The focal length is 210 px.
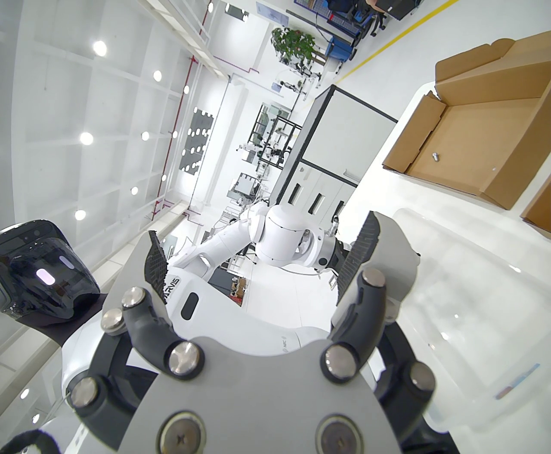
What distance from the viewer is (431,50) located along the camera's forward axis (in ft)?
5.813

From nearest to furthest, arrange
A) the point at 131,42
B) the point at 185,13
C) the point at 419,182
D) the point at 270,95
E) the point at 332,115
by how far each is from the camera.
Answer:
the point at 419,182 < the point at 332,115 < the point at 131,42 < the point at 185,13 < the point at 270,95

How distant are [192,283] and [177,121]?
609.0 centimetres

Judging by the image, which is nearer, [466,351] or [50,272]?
[466,351]

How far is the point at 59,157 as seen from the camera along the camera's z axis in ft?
9.548

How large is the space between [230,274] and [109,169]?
11.933 ft

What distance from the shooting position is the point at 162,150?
17.426ft

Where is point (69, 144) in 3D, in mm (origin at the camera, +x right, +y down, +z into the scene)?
(-2944, -1185, 2961)

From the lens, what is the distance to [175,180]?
6094mm

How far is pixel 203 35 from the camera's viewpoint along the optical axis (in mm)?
4640

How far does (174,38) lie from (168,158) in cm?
273.1

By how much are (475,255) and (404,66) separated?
2864 millimetres

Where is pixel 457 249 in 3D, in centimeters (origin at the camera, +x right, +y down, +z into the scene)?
(35.2, 4.8, 35.8)

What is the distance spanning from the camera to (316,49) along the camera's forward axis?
186.34 inches

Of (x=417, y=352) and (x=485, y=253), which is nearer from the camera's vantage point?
(x=485, y=253)

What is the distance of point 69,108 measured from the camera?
274.1 cm

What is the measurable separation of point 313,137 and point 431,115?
59.9 cm

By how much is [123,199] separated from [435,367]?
5.599 m

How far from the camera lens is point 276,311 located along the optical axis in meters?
3.590

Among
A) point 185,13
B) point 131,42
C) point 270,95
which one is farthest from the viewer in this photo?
point 270,95

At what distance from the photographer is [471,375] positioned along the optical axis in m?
0.265

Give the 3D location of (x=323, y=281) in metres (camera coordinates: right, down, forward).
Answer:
(0.739, 0.765, 2.675)

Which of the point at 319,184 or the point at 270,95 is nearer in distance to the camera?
the point at 319,184
